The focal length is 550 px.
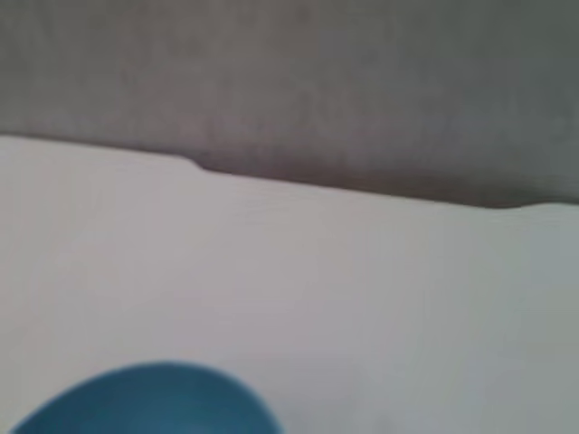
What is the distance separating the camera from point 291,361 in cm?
38.5

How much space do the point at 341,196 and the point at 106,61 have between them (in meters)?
0.330

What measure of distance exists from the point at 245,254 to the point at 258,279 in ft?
0.133

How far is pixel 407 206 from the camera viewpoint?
1.725ft

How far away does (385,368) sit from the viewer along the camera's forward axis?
0.371 m

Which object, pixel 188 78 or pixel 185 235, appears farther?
pixel 188 78

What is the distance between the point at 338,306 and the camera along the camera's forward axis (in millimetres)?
425

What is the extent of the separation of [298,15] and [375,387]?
13.22 inches

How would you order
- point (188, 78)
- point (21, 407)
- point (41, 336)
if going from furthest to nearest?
point (188, 78) → point (41, 336) → point (21, 407)

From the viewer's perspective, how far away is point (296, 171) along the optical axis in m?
0.614

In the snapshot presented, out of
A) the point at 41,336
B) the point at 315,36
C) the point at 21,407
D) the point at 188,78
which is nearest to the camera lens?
the point at 21,407

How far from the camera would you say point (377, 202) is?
0.539 m

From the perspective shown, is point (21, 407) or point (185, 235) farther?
point (185, 235)

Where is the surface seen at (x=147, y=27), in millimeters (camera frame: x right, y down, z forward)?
(-160, -206, 596)

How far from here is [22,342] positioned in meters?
0.434

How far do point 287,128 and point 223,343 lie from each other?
0.264m

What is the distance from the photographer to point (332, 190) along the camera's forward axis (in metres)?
0.568

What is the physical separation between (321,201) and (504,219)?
0.173m

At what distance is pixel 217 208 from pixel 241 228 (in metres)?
0.050

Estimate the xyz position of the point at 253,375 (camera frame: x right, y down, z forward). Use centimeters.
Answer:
(-2.9, 10.9, 37.8)

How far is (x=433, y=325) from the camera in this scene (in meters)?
0.399

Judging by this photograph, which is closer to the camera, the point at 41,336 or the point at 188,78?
the point at 41,336

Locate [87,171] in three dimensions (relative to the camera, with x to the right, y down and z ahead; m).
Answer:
(-0.256, -0.058, 0.678)
